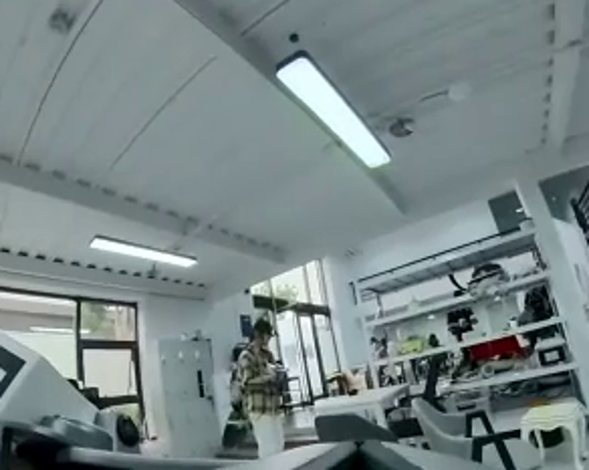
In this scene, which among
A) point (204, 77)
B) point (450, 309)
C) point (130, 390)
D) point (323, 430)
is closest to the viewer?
point (323, 430)

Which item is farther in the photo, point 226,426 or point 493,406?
point 226,426

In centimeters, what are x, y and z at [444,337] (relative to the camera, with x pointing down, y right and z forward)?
(107.3, 158.3, 284.4)

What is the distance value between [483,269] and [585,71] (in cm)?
206.7

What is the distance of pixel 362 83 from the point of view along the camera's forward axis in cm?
216.6

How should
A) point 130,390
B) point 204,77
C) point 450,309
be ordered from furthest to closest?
point 130,390 → point 450,309 → point 204,77

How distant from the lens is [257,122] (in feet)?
7.817

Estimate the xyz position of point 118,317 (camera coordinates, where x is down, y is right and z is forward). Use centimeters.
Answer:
(115.3, -273.6, 440.8)

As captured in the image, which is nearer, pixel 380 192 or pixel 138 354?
pixel 380 192

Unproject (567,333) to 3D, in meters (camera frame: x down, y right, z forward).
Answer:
(0.830, 2.496, 2.003)

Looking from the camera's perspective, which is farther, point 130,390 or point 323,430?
point 130,390

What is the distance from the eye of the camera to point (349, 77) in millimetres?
2113

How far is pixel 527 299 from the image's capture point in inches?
96.25

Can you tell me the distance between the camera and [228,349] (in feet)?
16.155

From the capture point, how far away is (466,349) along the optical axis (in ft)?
8.585

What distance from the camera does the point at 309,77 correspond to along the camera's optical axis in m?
1.689

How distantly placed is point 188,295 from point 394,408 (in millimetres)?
3739

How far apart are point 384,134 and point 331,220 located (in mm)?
1471

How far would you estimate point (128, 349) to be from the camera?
169.62 inches

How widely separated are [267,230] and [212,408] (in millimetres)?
2863

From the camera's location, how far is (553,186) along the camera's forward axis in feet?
13.100

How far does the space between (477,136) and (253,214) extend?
2.529 m

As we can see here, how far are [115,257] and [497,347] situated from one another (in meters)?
4.794
